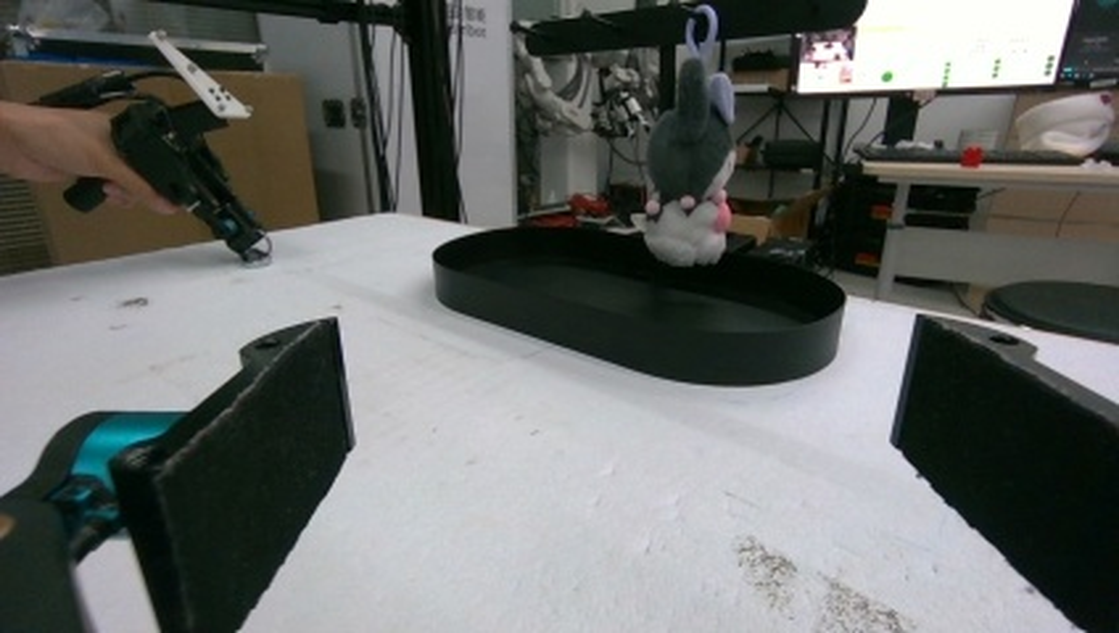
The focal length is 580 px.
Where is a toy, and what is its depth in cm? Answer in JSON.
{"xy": [690, 138], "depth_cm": 34.2}
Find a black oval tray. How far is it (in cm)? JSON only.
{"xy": [552, 270], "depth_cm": 48.6}
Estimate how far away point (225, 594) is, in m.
0.061
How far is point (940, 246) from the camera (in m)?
1.580
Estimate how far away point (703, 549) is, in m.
0.182
